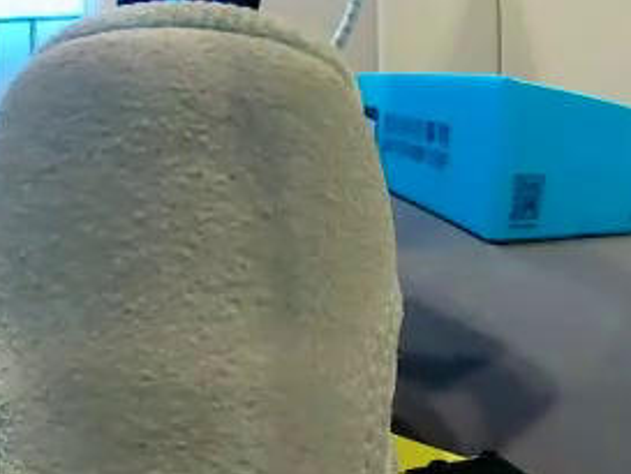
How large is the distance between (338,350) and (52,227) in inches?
1.71

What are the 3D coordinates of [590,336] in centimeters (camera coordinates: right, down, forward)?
(16.9, 5.5, 25.6)

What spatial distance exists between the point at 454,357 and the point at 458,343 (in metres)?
0.02

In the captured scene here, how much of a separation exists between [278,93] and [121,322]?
0.04m

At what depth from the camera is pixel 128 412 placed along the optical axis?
0.06 metres

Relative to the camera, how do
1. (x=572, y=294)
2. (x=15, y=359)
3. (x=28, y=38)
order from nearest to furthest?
(x=15, y=359), (x=572, y=294), (x=28, y=38)

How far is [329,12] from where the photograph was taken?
5.675ft

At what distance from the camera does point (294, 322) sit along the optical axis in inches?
2.55

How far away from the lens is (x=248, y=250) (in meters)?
0.06

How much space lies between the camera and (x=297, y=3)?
171.4 cm

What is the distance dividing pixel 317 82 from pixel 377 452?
0.06 m

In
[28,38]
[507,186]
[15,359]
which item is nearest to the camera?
[15,359]

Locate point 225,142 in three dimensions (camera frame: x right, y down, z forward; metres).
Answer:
(-0.012, -0.013, 0.064)

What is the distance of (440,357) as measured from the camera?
0.23m

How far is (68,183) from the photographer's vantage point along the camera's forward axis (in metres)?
0.06

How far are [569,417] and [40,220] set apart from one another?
21.2cm

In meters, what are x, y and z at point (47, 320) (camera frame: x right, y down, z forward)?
(-0.035, 0.011, 0.057)

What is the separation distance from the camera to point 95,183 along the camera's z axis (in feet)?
0.20

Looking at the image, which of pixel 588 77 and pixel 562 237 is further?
pixel 588 77

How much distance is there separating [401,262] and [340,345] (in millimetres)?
290

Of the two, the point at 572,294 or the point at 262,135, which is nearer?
the point at 262,135

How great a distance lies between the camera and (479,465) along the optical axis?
0.09 metres
